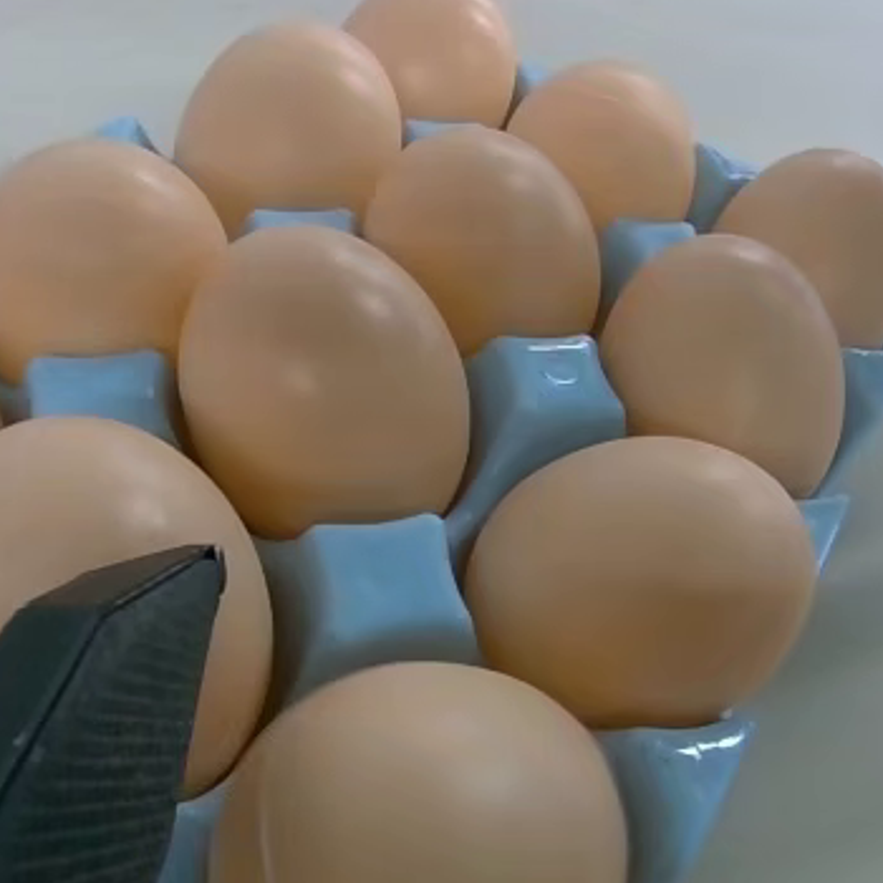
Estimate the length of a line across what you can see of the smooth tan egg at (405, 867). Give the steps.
Physical span ≈ 4.1 cm
Edges: (210, 867), (624, 867)
Apparent span = 624 - 210 = 414 px
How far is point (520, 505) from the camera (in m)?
0.130
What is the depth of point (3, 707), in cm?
6.4
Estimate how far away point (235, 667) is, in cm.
10.6
